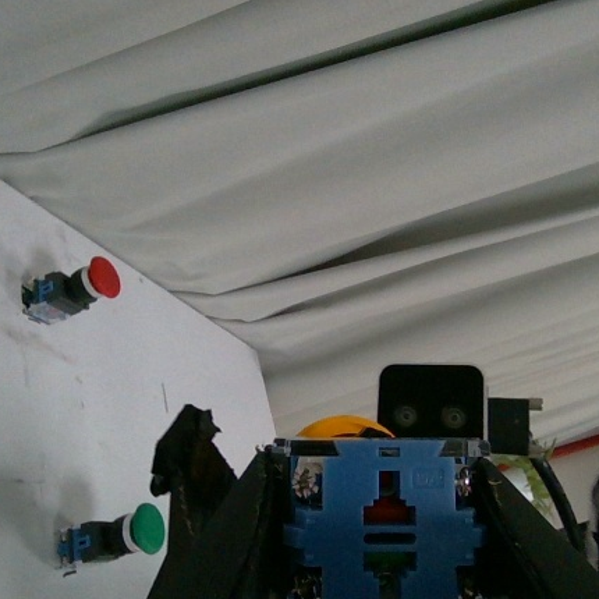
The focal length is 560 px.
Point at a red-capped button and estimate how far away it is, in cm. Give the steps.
Position in the image: (102, 275)
Edges: (90, 264), (119, 292)
Size in pixels = √((119 − 90)² + (292 − 264)²) = 40 px
True size ≈ 3.3 cm
Distance = focal length × true size ÷ size in pixels = 560 × 3.3 ÷ 40 = 46.2 cm
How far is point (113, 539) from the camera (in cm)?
41.5
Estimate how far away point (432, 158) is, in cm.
57.2
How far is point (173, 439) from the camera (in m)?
0.166
